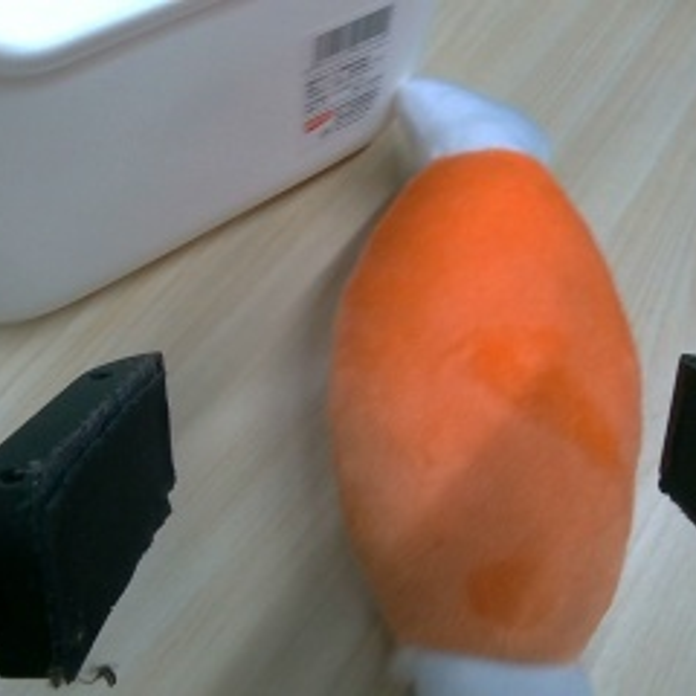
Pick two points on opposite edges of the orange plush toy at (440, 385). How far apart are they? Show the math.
Actual size ~ 7.0 cm
Endpoints: (332, 385), (639, 385)
Size in the image = 639 - 332 = 307 px
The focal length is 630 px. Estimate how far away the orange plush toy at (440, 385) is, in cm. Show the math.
Depth = focal length * actual size / size in the image = 630 * 7.0 / 307 = 14.4 cm
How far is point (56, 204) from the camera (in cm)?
13.7
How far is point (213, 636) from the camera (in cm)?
15.1
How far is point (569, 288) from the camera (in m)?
0.14
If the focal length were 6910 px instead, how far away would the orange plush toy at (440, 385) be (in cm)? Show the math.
Depth = focal length * actual size / size in the image = 6910 * 7.0 / 307 = 157.6 cm
